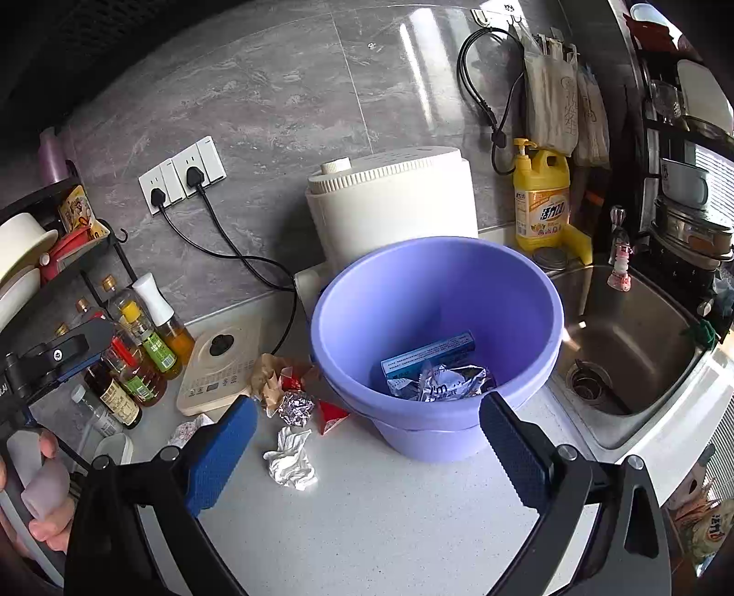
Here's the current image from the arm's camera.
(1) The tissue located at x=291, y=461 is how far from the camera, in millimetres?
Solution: 312 mm.
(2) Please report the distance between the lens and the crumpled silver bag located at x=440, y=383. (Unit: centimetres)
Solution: 27.1 cm.
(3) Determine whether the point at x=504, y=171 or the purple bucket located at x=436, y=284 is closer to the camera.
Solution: The purple bucket located at x=436, y=284.
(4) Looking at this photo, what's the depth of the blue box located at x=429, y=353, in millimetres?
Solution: 312 mm.
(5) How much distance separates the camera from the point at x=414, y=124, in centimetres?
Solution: 45.7 cm.
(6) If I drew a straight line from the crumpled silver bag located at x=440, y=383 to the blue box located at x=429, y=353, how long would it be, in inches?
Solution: 1.9 in.
